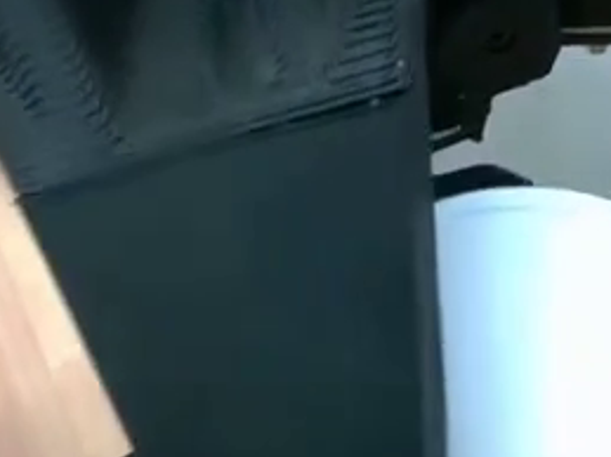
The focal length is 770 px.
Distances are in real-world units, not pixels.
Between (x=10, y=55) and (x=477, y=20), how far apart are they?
0.088 meters

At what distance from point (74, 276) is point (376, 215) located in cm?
2.4

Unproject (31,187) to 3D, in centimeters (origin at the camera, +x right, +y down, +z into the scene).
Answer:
(-2.1, -0.3, 6.4)

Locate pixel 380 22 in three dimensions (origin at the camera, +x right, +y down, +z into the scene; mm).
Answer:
(6, -16, 60)

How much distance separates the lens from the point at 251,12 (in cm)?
6.4

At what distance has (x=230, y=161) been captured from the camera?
0.195ft

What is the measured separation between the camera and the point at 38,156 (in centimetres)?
6.4

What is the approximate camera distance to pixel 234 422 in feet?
0.190

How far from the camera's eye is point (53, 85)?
6.5 cm

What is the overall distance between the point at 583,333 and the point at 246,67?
36 millimetres

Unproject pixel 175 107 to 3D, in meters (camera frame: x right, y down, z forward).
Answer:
(-0.010, -0.010, 0.063)

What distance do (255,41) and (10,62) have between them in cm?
2.0

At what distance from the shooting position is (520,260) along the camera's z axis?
68 mm

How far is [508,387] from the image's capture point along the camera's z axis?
0.061 metres

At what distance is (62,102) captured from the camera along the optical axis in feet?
0.214

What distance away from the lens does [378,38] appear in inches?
2.35

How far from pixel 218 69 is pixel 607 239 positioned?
38mm
